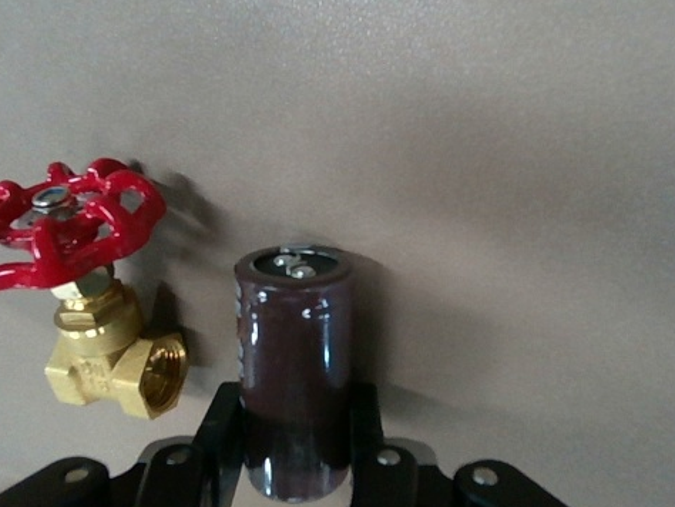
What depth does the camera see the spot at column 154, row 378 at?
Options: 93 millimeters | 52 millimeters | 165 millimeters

165 millimeters

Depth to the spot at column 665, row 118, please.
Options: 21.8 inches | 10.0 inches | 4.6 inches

4.6 inches

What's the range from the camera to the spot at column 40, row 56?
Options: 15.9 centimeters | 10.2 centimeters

15.9 centimeters

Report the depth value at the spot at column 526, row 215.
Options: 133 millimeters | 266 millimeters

133 millimeters

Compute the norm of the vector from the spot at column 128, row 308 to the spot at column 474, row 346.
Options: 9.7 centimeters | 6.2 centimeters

9.7 centimeters

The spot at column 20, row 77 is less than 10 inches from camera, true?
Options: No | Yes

Yes

